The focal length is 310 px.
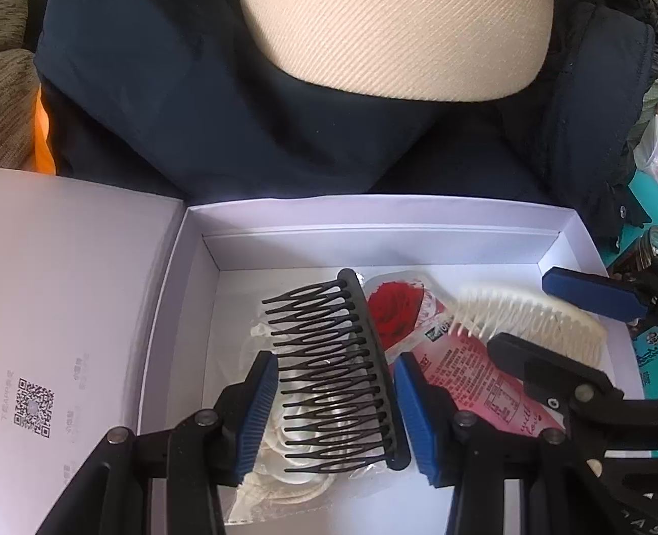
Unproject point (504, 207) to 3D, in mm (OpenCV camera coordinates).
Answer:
(85, -29, 132)

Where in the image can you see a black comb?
(337,378)

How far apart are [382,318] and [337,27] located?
12.9 cm

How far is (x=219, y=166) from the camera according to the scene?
0.356 ft

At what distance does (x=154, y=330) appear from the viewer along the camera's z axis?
0.10m

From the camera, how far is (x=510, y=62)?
7.2 cm

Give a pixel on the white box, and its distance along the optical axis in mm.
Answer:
(372, 216), 139 mm

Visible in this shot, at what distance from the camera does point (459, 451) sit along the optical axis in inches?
2.53

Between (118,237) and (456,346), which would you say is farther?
(456,346)

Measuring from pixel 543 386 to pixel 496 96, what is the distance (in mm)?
103

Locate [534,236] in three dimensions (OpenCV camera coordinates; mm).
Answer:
(115, -18, 147)

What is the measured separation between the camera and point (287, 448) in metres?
0.11

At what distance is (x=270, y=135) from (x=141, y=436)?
0.10 metres

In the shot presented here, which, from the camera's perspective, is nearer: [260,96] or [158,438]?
[158,438]

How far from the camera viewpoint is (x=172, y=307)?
12.2cm

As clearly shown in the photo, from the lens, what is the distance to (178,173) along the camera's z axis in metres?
0.12

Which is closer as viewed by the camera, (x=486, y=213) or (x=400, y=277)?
(x=486, y=213)

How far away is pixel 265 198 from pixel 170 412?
0.325 feet

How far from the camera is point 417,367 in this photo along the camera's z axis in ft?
0.33
